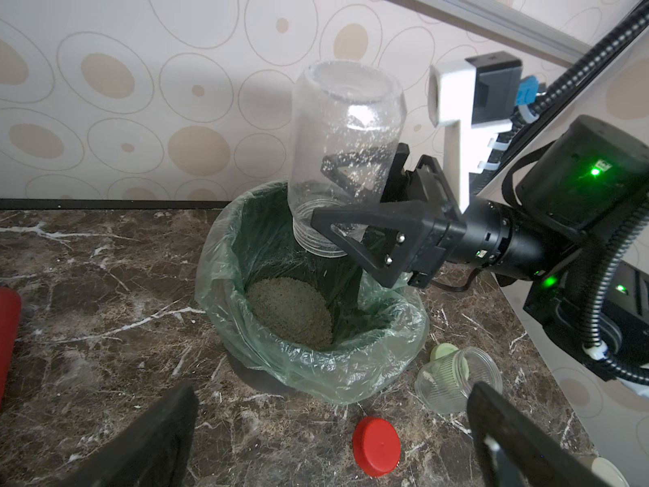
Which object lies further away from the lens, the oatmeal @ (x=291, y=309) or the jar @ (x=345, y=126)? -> The oatmeal.
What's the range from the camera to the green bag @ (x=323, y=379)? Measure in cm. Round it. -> Around 23 cm.
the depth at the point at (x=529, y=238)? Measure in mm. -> Around 215 mm.
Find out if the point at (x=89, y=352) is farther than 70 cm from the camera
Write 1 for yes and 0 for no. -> 0
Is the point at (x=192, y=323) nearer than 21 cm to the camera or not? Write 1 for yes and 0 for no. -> 0
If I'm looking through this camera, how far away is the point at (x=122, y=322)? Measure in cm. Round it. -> Around 42 cm.
